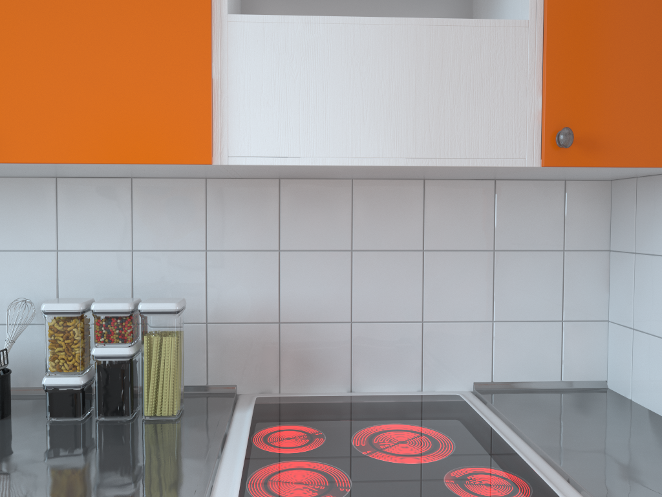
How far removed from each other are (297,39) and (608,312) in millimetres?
1077

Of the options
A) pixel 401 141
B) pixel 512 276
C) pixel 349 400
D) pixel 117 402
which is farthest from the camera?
pixel 512 276

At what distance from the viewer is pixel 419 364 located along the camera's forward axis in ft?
4.93

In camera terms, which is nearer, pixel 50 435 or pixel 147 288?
pixel 50 435

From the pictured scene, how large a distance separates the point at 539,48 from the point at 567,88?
97mm

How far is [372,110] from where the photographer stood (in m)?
1.12

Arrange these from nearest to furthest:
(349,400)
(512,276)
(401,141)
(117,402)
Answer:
1. (401,141)
2. (117,402)
3. (349,400)
4. (512,276)

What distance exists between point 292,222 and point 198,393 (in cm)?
50

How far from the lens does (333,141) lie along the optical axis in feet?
3.68

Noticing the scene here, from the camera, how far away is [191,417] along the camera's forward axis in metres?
1.28

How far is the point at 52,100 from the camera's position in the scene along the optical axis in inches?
42.6

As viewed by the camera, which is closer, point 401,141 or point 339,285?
point 401,141

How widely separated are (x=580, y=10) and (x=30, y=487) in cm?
132

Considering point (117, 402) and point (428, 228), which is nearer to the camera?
point (117, 402)

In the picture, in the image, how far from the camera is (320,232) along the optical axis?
1476 mm

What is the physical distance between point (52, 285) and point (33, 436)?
1.35ft

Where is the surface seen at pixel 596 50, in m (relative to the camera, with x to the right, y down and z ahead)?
(0.56, -0.38, 1.13)

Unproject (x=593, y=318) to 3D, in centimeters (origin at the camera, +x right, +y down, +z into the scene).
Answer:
(74, 20, 152)

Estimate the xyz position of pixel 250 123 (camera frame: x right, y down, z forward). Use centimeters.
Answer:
(-12, -23, 111)

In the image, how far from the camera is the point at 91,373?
1303 millimetres

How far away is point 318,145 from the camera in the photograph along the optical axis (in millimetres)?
1121

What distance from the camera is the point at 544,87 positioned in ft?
3.71

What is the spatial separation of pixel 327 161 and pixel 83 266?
0.73 metres
